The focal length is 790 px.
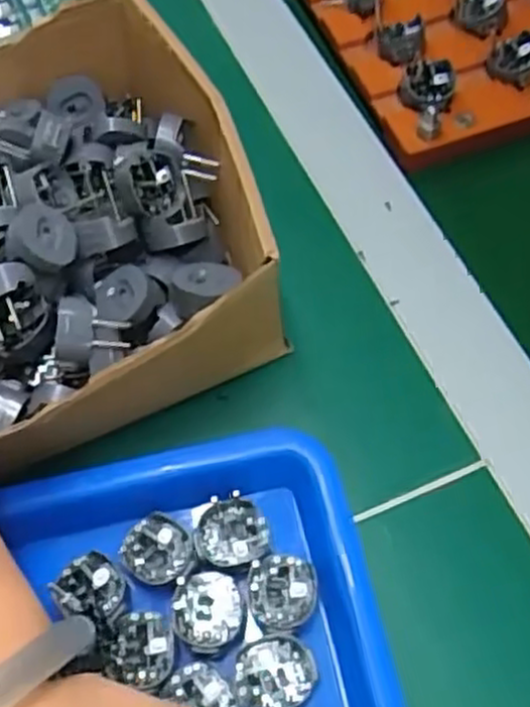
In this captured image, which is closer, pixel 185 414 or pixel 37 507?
pixel 37 507

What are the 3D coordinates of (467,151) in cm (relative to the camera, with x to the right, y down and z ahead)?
(9.9, -9.9, 39.8)

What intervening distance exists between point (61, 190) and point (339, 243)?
5.08 inches

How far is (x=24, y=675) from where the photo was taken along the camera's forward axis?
176 millimetres

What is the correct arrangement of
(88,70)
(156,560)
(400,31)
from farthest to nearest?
(400,31)
(88,70)
(156,560)

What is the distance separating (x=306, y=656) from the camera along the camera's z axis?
10.67 inches

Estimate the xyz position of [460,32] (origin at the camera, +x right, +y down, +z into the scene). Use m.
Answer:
(0.102, -0.168, 0.424)

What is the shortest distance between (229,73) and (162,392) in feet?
0.69

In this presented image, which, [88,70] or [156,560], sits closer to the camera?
[156,560]

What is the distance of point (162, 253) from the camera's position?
332 mm

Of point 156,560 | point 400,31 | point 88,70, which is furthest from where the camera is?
point 400,31

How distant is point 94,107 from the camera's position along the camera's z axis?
1.243ft

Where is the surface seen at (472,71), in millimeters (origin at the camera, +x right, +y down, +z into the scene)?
(106, -144, 415)

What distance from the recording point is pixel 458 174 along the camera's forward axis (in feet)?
1.33

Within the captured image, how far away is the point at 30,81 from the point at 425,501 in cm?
26.0

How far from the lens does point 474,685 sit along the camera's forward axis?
29.5cm

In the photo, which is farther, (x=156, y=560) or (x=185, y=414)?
(x=185, y=414)

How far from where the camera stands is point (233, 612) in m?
0.28

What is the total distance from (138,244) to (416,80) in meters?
0.17

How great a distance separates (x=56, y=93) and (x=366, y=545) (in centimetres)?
24.9

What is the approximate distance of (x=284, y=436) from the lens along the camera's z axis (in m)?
0.30

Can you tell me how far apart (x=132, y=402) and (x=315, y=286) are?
105 mm

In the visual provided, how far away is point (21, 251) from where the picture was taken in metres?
0.30
